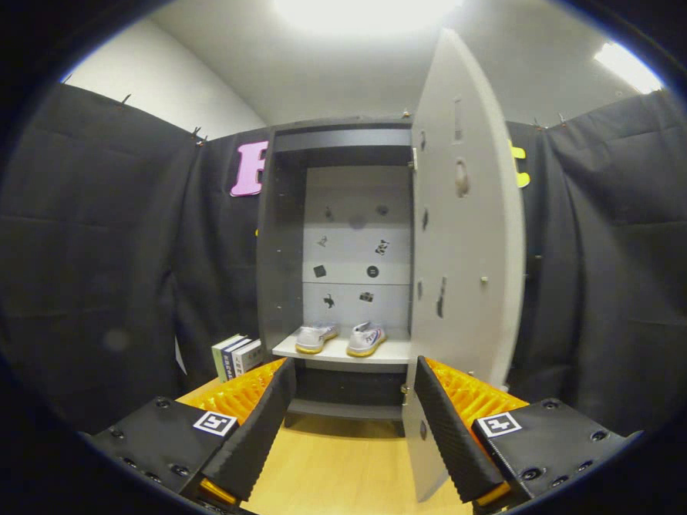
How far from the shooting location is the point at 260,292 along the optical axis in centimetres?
52.9

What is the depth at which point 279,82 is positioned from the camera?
1.51 metres

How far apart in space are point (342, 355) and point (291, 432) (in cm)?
32.9

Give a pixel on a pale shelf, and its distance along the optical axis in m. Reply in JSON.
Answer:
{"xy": [395, 353], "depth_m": 0.532}

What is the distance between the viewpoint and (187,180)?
101.0 centimetres

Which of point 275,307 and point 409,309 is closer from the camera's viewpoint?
point 275,307

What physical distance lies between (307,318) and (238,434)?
0.77 metres

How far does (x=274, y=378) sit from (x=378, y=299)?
2.243 feet

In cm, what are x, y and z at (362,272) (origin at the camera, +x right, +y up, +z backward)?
(5.8, -5.4, -79.7)

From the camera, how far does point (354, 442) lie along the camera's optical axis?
482mm

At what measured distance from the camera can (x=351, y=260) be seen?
2.642 feet

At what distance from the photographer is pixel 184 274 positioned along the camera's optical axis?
951 millimetres

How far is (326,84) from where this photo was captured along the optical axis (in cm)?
154.6

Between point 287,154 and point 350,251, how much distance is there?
1.315 feet

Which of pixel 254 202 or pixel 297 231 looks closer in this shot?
pixel 297 231

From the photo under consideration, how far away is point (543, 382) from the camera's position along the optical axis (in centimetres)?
66.8

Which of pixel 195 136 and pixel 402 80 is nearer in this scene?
pixel 195 136

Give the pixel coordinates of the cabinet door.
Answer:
[468, 244]

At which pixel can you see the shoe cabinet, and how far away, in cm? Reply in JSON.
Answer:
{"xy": [284, 237], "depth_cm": 65.6}

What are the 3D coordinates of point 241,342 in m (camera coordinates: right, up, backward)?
(-0.320, -0.298, -0.698)
